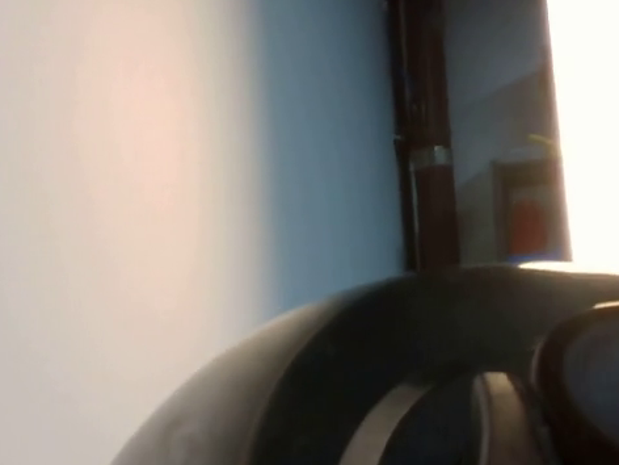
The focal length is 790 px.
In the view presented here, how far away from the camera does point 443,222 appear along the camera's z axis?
213.8 centimetres

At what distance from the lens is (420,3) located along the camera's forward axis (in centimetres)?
212.5

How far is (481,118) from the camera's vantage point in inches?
84.83

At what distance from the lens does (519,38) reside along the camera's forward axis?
6.984 ft

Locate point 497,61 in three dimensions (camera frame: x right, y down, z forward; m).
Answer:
(0.512, -0.467, 2.146)

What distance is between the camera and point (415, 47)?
212.6 centimetres

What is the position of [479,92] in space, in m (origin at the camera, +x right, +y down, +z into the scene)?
(0.465, -0.383, 2.160)

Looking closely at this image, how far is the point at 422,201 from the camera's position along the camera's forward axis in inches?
84.48

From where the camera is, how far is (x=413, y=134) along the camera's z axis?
2135 millimetres

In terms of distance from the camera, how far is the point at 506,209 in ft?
6.948

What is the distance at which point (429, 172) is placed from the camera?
214.1 cm

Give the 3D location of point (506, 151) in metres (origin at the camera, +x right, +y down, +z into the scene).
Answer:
(0.534, -0.219, 2.130)

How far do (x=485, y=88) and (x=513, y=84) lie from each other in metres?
0.074
